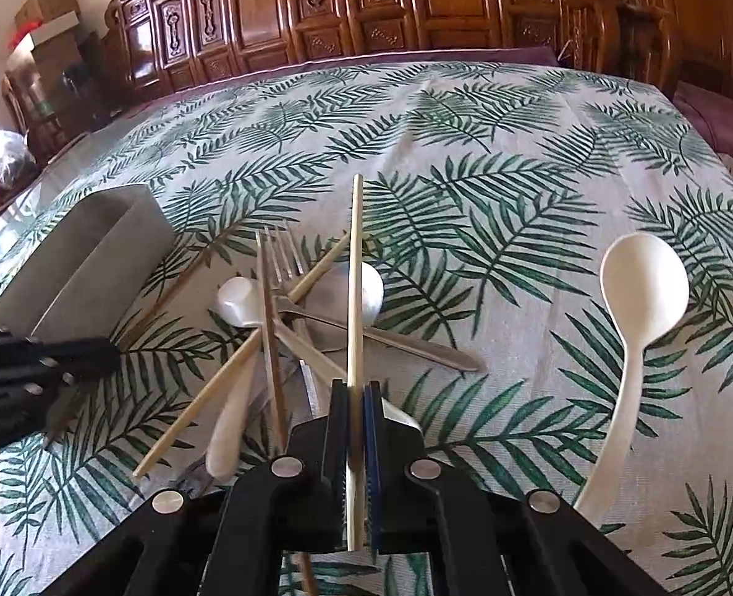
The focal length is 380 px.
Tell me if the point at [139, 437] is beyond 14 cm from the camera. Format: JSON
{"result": true}
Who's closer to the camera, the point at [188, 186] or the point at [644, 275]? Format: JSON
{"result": "point at [644, 275]"}
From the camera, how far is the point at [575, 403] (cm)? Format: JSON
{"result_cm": 15.0}
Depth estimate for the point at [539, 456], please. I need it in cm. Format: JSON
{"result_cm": 13.8}
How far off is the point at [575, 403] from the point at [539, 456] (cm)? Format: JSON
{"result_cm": 3.1}
